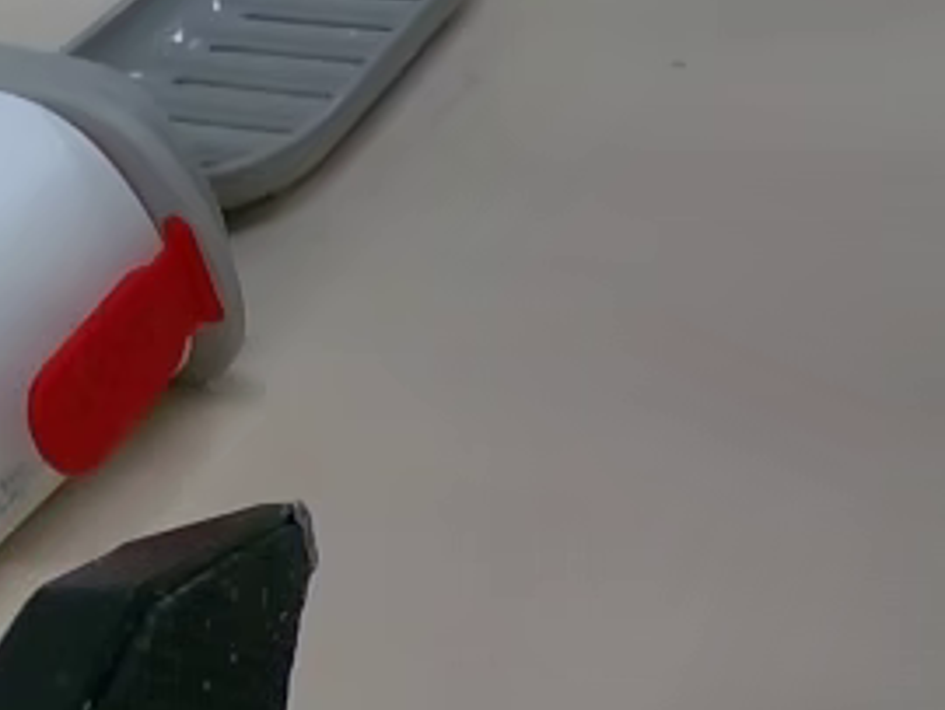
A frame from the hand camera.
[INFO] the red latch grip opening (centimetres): 1.1
